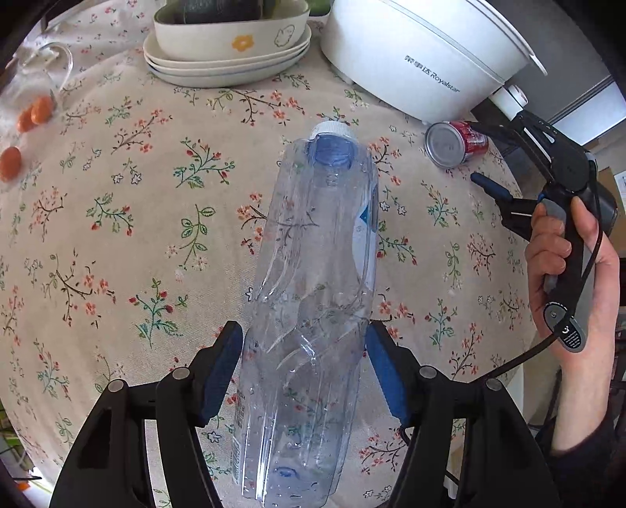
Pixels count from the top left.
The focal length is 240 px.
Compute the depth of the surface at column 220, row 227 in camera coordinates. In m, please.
approx. 0.149 meters
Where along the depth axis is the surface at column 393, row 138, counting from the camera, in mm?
approx. 205 millimeters
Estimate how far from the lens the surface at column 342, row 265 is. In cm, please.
approx. 11.7 centimeters
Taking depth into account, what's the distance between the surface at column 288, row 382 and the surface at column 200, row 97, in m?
approx. 0.227 meters
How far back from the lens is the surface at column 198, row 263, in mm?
approx. 141 millimeters
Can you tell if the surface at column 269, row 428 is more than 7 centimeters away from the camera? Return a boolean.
true
